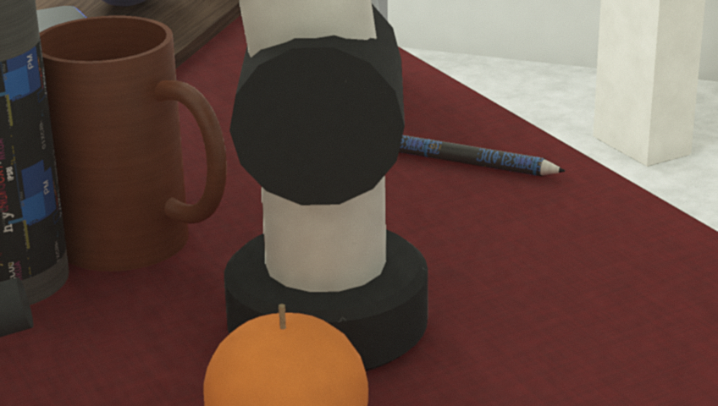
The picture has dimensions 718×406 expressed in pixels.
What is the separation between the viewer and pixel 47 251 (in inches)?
27.89

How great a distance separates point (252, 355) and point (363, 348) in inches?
3.69

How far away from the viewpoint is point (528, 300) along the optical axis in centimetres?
70.5

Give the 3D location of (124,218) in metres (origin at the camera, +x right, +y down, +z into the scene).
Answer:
(-0.120, 0.008, 0.727)

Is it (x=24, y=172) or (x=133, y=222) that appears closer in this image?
(x=24, y=172)

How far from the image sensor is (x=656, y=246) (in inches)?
29.64

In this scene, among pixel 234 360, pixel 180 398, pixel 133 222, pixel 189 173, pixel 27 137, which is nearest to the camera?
pixel 234 360

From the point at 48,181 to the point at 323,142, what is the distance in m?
0.170

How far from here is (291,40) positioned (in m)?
0.592

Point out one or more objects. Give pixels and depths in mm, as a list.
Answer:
- mug [124, 141]: 709 mm

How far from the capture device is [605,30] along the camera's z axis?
299.7 centimetres

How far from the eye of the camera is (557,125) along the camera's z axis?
319.1cm

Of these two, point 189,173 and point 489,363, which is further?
point 189,173

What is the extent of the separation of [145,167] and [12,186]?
0.071m

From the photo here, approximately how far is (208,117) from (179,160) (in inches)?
2.06

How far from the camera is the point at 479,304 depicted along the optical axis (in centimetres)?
70.3

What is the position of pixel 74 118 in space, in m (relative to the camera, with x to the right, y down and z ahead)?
(-0.140, -0.041, 0.704)

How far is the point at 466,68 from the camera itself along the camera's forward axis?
3522mm
